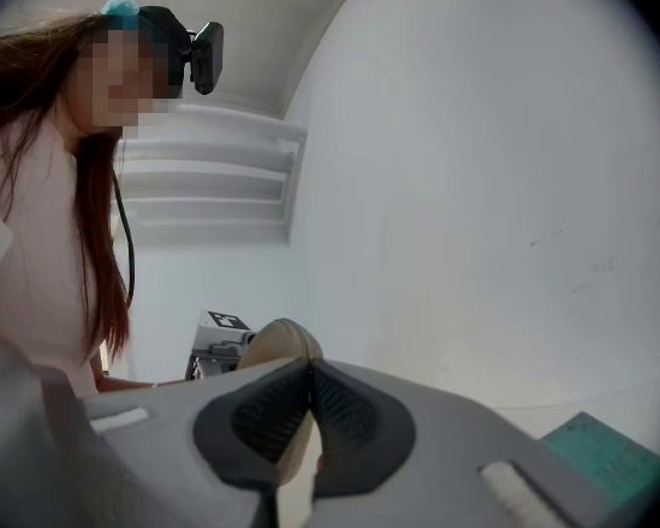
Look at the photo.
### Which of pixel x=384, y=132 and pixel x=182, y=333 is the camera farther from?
Pixel x=182, y=333.

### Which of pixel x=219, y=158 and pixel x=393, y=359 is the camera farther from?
Pixel x=219, y=158.

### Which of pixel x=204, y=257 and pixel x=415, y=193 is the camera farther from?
Pixel x=204, y=257.

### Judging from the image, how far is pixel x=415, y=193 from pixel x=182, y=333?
1224 mm.

